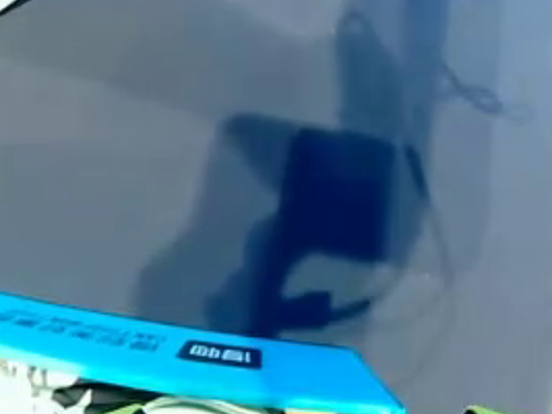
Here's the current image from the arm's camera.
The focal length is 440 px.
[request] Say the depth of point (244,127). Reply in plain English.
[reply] Approximately 375 millimetres.
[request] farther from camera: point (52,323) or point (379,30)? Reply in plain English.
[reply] Point (379,30) is farther.
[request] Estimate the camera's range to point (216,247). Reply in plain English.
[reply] Roughly 365 millimetres.
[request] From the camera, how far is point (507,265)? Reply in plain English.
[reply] I'd say 372 millimetres.
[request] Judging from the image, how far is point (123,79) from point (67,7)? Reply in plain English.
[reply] About 117 millimetres, straight-line.
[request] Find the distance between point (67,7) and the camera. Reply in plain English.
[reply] Estimated at 382 millimetres.
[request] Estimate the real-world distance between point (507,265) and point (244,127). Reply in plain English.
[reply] Looks like 276 millimetres.
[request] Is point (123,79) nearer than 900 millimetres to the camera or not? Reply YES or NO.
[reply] YES
